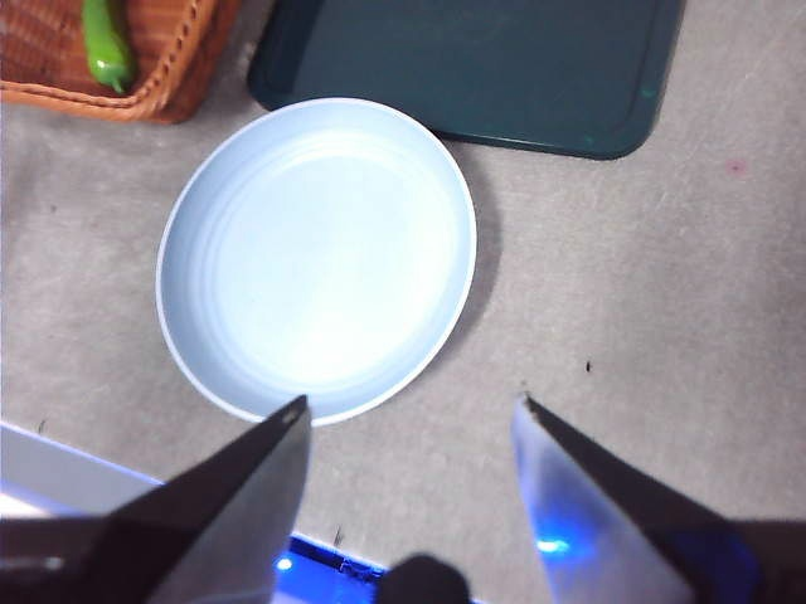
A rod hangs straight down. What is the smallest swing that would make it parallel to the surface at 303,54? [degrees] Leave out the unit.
88
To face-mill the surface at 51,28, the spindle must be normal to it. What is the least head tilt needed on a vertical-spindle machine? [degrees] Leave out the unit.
69
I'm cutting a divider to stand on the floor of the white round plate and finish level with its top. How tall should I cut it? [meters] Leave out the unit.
0.025
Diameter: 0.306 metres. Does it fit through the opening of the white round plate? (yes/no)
no
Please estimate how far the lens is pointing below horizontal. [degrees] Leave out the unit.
69
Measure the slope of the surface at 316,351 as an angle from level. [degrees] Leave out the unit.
1
